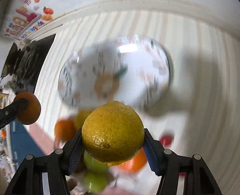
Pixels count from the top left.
Operator: What margin of depth does the spot at pixel (113, 29) have over the yellow lemon-like citrus at (113, 132)? Reply in plain English.
Robot: by 182 mm
Operator: What margin of depth does the spot at pixel (173, 56) have over the spot at pixel (190, 147)? Reply in plain English.
Robot: by 39 mm
Operator: What margin of depth does the spot at pixel (199, 49) have over the spot at pixel (169, 154)? Reply in plain English.
Robot: by 112 mm
Operator: Depth reading at the spot at pixel (171, 122)? Reply in plain English.
Robot: The spot at pixel (171, 122) sits about 182 mm away.
Operator: Give me the range from the camera to the spot at pixel (179, 67). Reply in plain English.
Robot: Maybe 191 mm.
